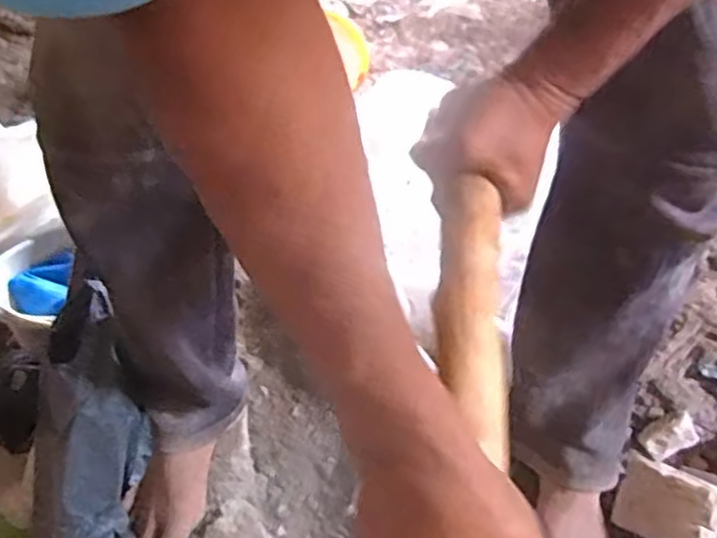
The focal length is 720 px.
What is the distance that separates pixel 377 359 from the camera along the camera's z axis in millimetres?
312

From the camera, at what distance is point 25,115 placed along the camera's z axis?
1467mm

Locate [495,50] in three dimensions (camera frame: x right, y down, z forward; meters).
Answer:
(0.238, -0.397, 1.359)

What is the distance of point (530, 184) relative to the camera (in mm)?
465

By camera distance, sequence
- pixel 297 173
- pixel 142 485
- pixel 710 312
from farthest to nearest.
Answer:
1. pixel 710 312
2. pixel 142 485
3. pixel 297 173

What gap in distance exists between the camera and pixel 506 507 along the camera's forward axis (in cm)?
33.4

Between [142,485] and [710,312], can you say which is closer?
[142,485]

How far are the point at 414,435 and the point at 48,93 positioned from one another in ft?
1.00

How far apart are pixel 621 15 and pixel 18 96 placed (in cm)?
138.3

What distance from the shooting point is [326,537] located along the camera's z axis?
81.4 cm

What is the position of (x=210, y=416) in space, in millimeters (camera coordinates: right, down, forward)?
(-159, 155, 747)

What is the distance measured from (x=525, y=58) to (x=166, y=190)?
25.8 centimetres

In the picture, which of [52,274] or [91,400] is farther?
[52,274]

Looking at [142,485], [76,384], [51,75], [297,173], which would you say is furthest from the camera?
[142,485]

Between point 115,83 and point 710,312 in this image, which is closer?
point 115,83

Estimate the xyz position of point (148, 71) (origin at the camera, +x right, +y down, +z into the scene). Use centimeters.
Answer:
(-13.4, -12.5, 44.4)

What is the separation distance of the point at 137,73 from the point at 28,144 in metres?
0.75

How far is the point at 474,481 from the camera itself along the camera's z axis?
33.0cm

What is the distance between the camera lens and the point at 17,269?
97.7 cm

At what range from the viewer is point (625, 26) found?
0.42 meters

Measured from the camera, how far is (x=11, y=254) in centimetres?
97.8

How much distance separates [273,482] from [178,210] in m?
0.41
